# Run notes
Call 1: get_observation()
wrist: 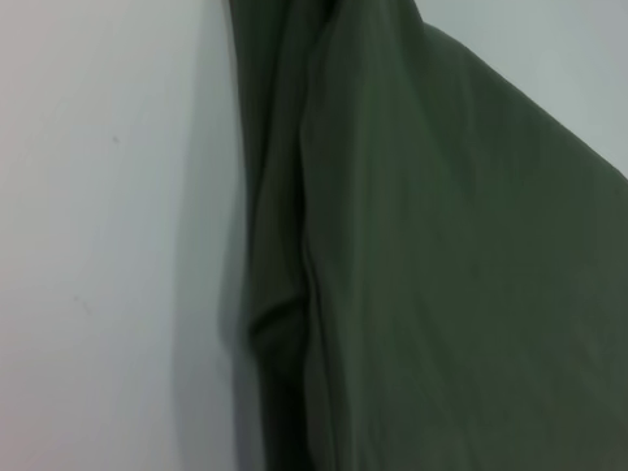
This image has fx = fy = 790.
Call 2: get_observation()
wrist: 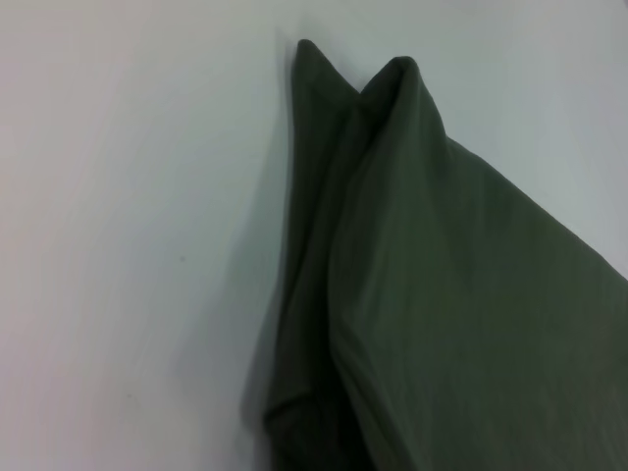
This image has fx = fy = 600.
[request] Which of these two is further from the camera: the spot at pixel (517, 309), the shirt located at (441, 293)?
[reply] the spot at pixel (517, 309)
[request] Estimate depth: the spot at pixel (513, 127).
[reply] 45.0 cm
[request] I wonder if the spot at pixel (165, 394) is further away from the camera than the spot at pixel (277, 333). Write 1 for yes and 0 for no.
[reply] 0
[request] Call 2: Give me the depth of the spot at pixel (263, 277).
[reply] 22.1 cm
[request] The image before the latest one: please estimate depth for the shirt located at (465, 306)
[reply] 29.0 cm
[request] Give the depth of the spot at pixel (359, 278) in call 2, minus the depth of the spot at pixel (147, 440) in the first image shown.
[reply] 5.3 cm
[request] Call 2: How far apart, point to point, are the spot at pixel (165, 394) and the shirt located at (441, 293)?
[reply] 15.6 cm
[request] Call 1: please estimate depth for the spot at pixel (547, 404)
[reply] 30.6 cm
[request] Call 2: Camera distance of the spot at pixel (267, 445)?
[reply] 19.9 cm
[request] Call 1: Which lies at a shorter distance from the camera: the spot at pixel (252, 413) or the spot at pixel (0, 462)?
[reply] the spot at pixel (0, 462)
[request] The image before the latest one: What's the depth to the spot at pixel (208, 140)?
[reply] 22.9 cm
